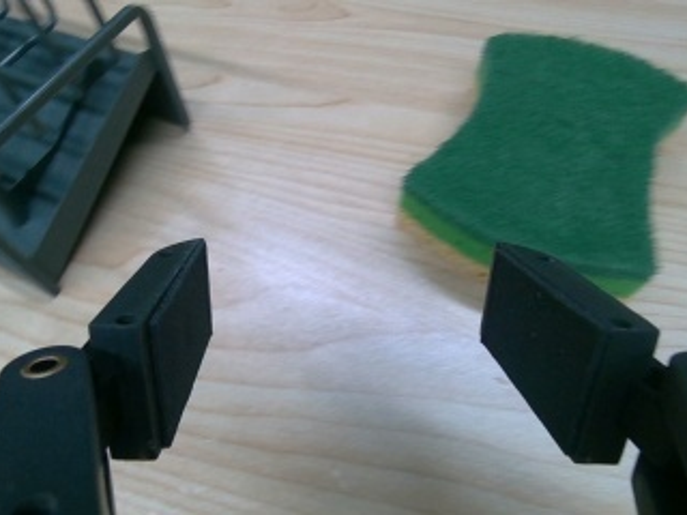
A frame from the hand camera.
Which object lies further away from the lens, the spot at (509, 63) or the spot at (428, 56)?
the spot at (428, 56)
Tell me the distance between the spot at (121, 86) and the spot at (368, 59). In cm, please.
11.6 centimeters
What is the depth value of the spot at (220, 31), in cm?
24.0 centimeters
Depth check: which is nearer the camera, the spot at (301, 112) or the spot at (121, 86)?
the spot at (121, 86)
